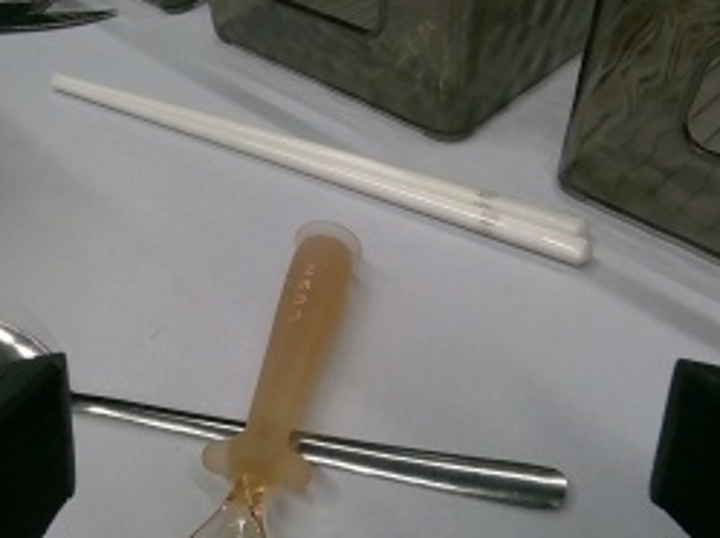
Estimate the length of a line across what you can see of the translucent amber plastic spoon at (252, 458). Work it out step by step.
Physical size ≈ 2.6 cm
Edge pixels: (216, 442), (306, 482)
Size in the image = √((306 - 216)² + (482 - 442)²) = 98 px
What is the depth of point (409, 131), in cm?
24.1
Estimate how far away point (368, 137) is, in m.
0.241
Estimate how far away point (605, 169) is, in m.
0.195
